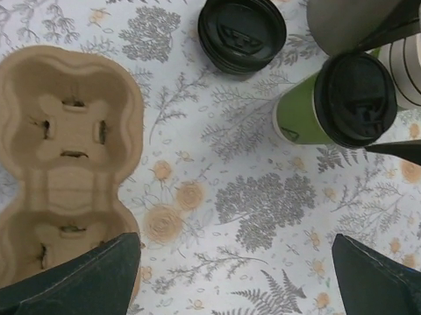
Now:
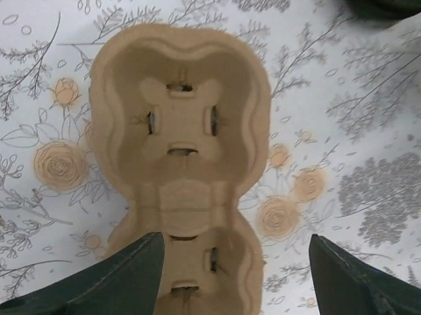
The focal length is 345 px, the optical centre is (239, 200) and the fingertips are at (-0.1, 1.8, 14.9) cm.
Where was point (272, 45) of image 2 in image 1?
[154, 85]
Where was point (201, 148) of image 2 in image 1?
[90, 153]
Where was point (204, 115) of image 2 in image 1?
[94, 127]
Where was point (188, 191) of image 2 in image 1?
[73, 175]
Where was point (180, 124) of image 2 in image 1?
[72, 132]
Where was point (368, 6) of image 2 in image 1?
[226, 63]
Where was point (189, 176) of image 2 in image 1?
[75, 165]
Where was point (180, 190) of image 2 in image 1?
[66, 173]
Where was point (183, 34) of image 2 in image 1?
[73, 55]
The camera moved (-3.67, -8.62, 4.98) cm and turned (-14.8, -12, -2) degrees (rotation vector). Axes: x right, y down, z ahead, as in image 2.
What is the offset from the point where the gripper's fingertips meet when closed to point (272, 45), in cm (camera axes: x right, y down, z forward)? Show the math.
Same point in image 1: (154, 85)
Lens distortion: small
Without the rotation = (154, 85) rotated by (14.8, 12, 2) degrees = (228, -23)
Shift in y = -23 - 45 = -68 px
Pixels from centre = -23 - 200 = -223 px
Depth = (focal length × move down - pixels from centre × move ahead) / shift = (345 × (-8.62) - (-223) × 4.98) / (-68) = (-2973.9 - (-1110.54)) / (-68) = -1863.36 / (-68) = 27.4 cm
Right of the camera = (x - centre x) × depth / focal length = (272 - 239) × 27.4 / 345 = 2.6 cm
Down from the camera = (y - centre y) × depth / focal length = (45 - 200) × 27.4 / 345 = -12.3 cm
From the fingertips = (right, down, depth) - fingertips = (2.6, -12.3, 27.4) - (-0.1, 1.8, 14.9) = (2.7, -14.1, 12.5) cm
Between the fingers? no
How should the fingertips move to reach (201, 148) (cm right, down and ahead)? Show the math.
Same point in image 1: (90, 153)
Lens distortion: small
Without the rotation = (90, 153) rotated by (14.8, 12, 2) degrees = (166, 59)
Shift in y = 59 - 148 = -89 px
Pixels from centre = 59 - 200 = -141 px
Depth = (focal length × move down - pixels from centre × move ahead) / shift = (345 × (-8.62) - (-141) × 4.98) / (-89) = (-2973.9 - (-702.18)) / (-89) = -2271.72 / (-89) = 25.5 cm
Right of the camera = (x - centre x) × depth / focal length = (201 - 239) × 25.5 / 345 = -2.8 cm
Down from the camera = (y - centre y) × depth / focal length = (148 - 200) × 25.5 / 345 = -3.8 cm
From the fingertips = (right, down, depth) - fingertips = (-2.8, -3.8, 25.5) - (-0.1, 1.8, 14.9) = (-2.7, -5.6, 10.6) cm
Between the fingers? no
